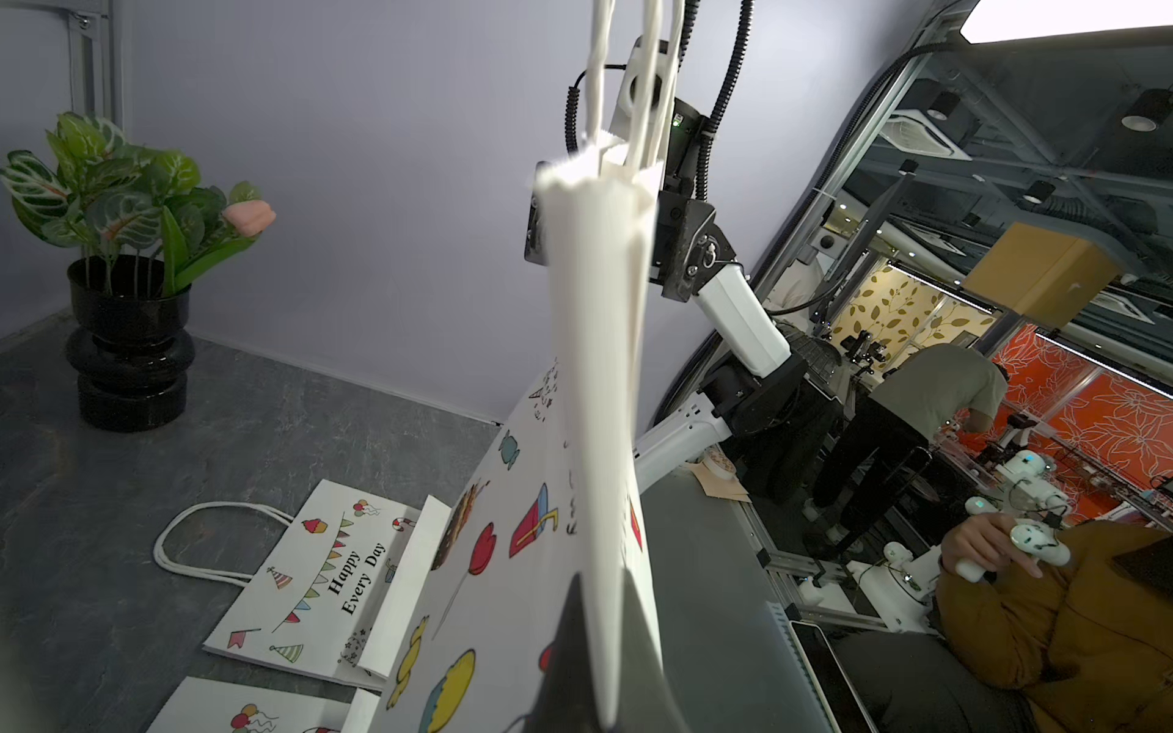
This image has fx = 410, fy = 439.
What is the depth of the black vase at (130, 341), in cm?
45.9
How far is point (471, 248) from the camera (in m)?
0.690
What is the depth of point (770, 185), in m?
0.738
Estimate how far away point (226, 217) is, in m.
0.460
